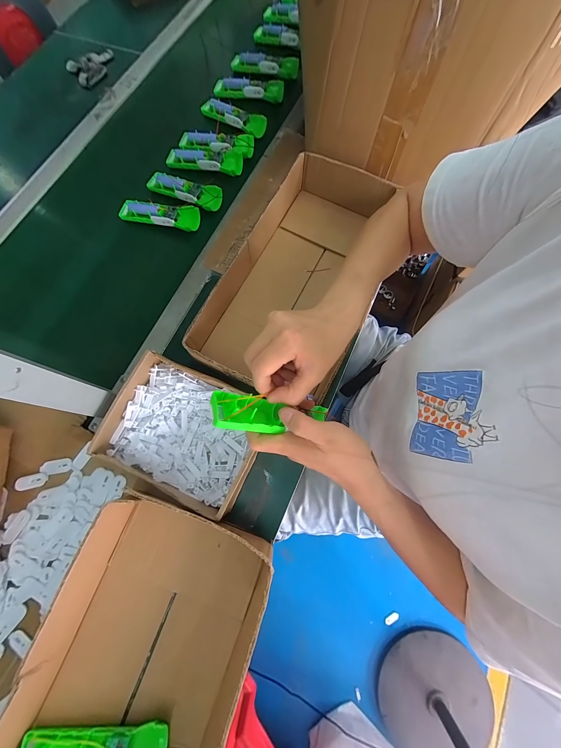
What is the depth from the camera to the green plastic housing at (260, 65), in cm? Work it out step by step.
Opposite edges: (232, 60), (299, 69)
True size across the view ≈ 15.7 cm
Apparent size = √((299 − 232)² + (69 − 60)²) = 68 px
Focal length ≈ 280 px
Depth = focal length × true size / apparent size = 280 × 15.7 / 68 = 64.6 cm
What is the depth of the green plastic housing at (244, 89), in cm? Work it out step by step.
Opposite edges: (214, 86), (284, 93)
True size across the view ≈ 15.6 cm
Apparent size = √((284 − 214)² + (93 − 86)²) = 70 px
Depth = focal length × true size / apparent size = 280 × 15.6 / 70 = 62.4 cm
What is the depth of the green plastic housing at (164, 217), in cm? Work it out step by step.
Opposite edges: (121, 206), (200, 220)
True size across the view ≈ 15.6 cm
Apparent size = √((200 − 121)² + (220 − 206)²) = 80 px
Depth = focal length × true size / apparent size = 280 × 15.6 / 80 = 54.6 cm
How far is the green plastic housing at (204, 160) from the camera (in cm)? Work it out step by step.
Opposite edges: (168, 155), (243, 164)
True size across the view ≈ 15.7 cm
Apparent size = √((243 − 168)² + (164 − 155)²) = 76 px
Depth = focal length × true size / apparent size = 280 × 15.7 / 76 = 57.8 cm
